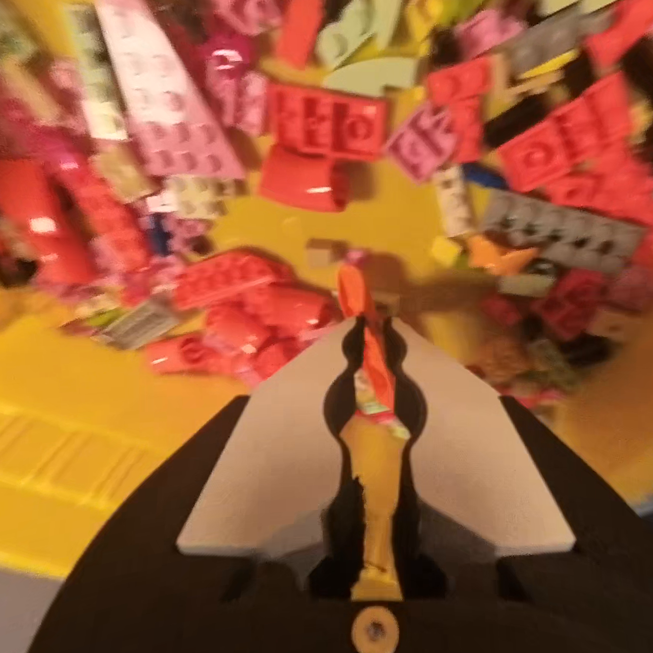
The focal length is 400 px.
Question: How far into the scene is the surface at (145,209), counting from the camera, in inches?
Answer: About 6.3 in

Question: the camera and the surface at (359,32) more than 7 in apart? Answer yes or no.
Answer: No

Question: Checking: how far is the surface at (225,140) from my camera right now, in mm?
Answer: About 131 mm

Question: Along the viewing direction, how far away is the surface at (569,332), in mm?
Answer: About 142 mm

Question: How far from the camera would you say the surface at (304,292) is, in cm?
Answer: About 16.0 cm

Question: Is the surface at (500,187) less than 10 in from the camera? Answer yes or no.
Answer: Yes

